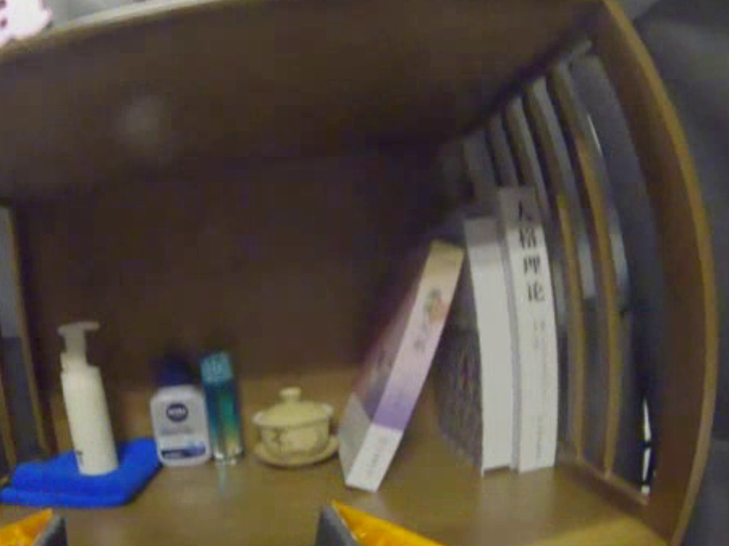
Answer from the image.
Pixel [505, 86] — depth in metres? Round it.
Approx. 0.42m
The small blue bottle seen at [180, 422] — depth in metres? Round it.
Approx. 0.49m
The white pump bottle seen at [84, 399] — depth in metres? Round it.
Approx. 0.45m
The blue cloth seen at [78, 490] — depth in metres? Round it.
Approx. 0.38m
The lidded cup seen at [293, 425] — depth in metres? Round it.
Approx. 0.47m
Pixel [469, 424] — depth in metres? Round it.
Approx. 0.46m
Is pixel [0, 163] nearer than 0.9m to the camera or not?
Yep
